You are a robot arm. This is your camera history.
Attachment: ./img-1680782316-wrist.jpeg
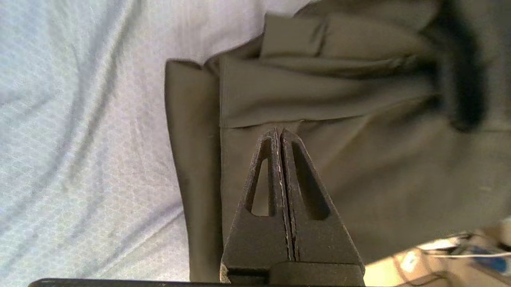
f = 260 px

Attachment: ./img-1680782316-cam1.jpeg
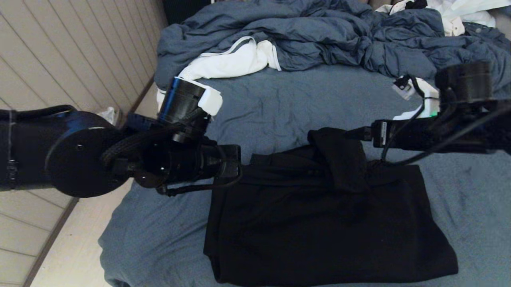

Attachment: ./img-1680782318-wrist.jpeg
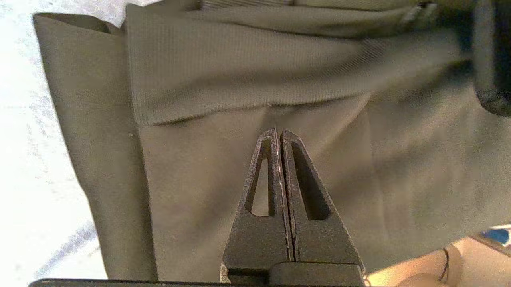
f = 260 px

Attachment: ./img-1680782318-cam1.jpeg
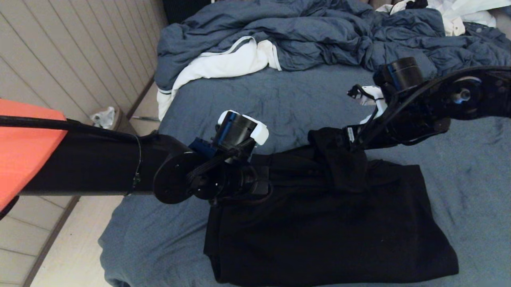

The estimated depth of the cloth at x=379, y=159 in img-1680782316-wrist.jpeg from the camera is 306 millimetres.
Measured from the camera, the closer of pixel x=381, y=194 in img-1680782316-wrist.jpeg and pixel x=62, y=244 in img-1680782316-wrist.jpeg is pixel x=62, y=244 in img-1680782316-wrist.jpeg.
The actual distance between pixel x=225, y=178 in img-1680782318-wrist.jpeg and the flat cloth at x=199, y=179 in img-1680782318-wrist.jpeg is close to 16 millimetres.
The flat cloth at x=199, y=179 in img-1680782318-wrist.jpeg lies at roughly 161 millimetres from the camera.
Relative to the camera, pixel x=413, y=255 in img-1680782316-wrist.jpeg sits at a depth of 1095 millimetres.
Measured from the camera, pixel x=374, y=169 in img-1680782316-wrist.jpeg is 304 millimetres away.
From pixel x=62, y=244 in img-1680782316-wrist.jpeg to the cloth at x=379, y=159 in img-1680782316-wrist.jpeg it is 351 millimetres.
